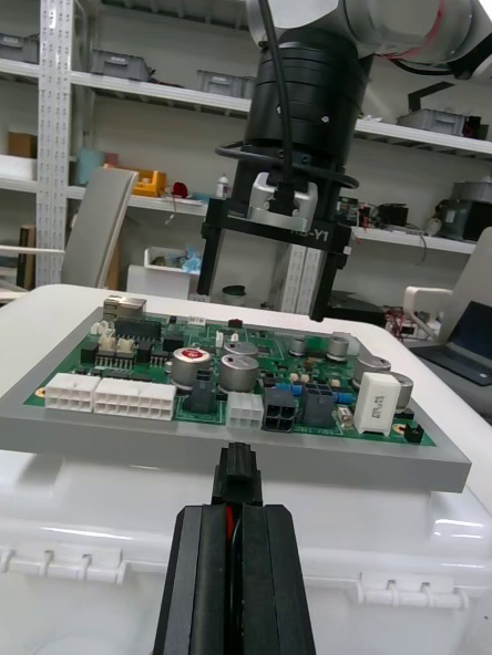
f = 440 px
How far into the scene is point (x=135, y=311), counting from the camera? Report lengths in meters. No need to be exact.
around 0.29 meters
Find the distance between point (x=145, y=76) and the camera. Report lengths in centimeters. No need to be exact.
around 229 centimeters
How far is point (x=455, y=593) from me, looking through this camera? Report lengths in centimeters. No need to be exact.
around 19 centimeters
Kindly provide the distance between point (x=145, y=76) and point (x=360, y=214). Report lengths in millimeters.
around 1459 millimeters
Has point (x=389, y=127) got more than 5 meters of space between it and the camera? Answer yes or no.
no
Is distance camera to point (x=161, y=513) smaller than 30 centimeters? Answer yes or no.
yes
